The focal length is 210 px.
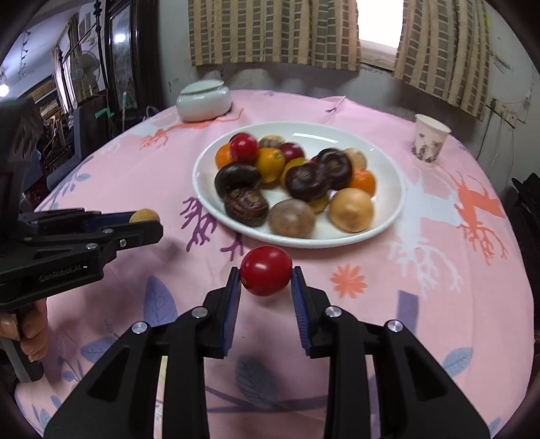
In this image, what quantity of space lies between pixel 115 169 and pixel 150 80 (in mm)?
1216

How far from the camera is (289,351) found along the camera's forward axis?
0.125 metres

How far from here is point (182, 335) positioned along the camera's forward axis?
60 mm

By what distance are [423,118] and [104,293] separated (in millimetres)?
523

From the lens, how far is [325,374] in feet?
0.364

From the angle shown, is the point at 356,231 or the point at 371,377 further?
the point at 356,231

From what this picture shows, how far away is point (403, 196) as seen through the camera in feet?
0.605

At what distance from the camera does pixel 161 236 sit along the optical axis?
0.455ft

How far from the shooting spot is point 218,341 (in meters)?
0.065

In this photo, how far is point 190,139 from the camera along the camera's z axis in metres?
0.349

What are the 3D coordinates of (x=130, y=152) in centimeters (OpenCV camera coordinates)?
(-27.4, -13.6, 33.5)

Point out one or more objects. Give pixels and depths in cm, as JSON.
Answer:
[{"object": "tan fruit", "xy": [144, 215], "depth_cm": 13.4}, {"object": "red fruit", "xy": [267, 274], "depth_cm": 11.8}]

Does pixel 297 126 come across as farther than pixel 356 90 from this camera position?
No

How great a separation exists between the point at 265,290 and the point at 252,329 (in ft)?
0.143

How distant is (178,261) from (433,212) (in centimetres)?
30.4

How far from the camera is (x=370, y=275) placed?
0.163 m

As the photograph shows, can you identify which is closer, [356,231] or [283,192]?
[356,231]

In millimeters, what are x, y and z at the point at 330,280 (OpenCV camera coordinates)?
(53, 50, 163)
